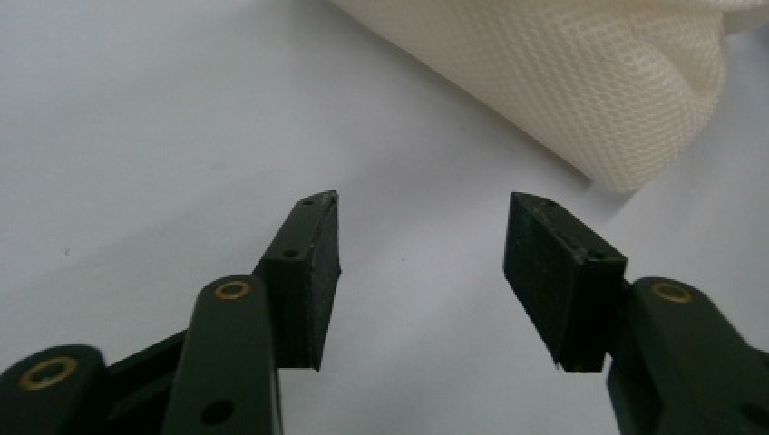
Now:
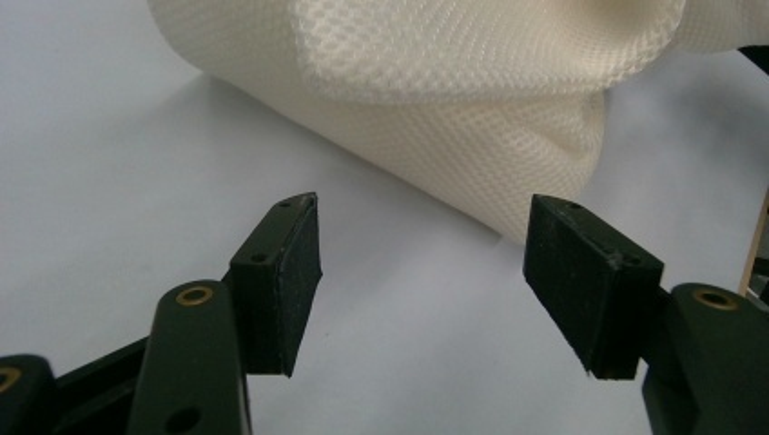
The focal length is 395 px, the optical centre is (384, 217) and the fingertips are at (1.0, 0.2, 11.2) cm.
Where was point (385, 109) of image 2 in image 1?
[495, 10]
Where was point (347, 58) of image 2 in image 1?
out of view
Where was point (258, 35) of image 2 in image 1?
out of view
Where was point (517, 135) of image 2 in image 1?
[643, 52]
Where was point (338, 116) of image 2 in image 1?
[437, 25]
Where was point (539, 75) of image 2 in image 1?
out of view
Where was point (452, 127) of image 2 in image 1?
[569, 37]
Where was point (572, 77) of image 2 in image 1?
out of view
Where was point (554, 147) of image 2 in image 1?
[679, 74]
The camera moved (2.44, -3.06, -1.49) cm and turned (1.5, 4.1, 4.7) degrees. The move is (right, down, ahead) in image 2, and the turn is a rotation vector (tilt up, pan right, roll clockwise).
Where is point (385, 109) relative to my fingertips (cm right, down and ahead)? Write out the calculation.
In image 1: (495, 10)
Lens distortion: small
Without the rotation = (495, 10) rotated by (-1.5, -4.1, -4.7) degrees = (448, 19)
Shift in y = 19 - 109 = -90 px
Pixels from centre = 19 - 217 = -198 px
Depth = (focal length × move down - pixels from centre × move ahead) / shift = (395 × (-3.06) - (-198) × (-1.49)) / (-90) = (-1208.7 - 295.02) / (-90) = -1503.72 / (-90) = 16.7 cm
Right of the camera = (x - centre x) × depth / focal length = (385 - 384) × 16.7 / 395 = 0.0 cm
Down from the camera = (y - centre y) × depth / focal length = (109 - 217) × 16.7 / 395 = -4.6 cm
Offset = (right, down, depth) - fingertips = (0.0, -4.6, 16.7) - (1.0, 0.2, 11.2) = (-1.0, -4.8, 5.5) cm
Between the fingers? no
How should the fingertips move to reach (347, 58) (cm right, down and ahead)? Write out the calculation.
In image 1: out of view, so can't triangulate
Depth ≈ 11.8 cm
Right of the camera = (x - centre x) × depth / focal length = (347 - 384) × 11.8 / 395 = -1.1 cm
Down from the camera = (y - centre y) × depth / focal length = (58 - 217) × 11.8 / 395 = -4.7 cm
Offset = (right, down, depth) - fingertips = (-1.1, -4.7, 11.8) - (1.0, 0.2, 11.2) = (-2.1, -4.9, 0.6) cm
Between the fingers? no
